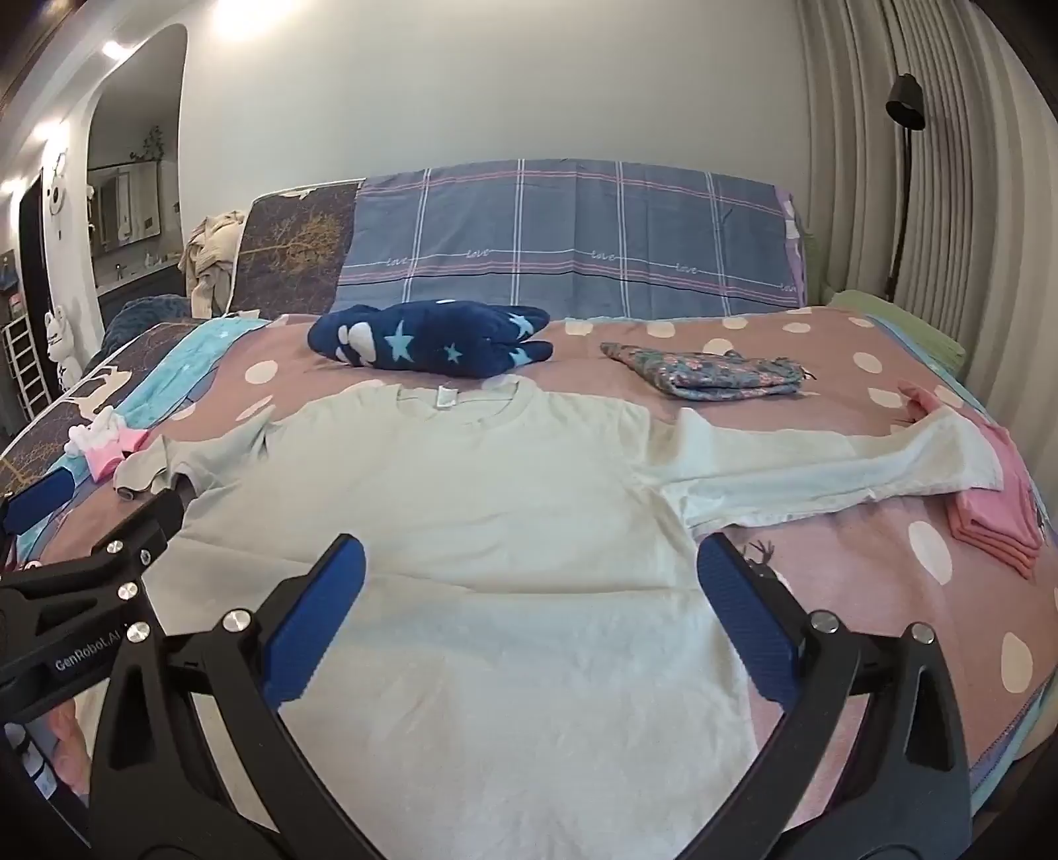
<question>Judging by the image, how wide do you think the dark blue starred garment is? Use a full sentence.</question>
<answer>The breadth of the dark blue starred garment is about 9.7 cm.</answer>
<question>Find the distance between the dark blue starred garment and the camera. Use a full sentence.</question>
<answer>The range from the camera to the dark blue starred garment is 49.6 cm.</answer>
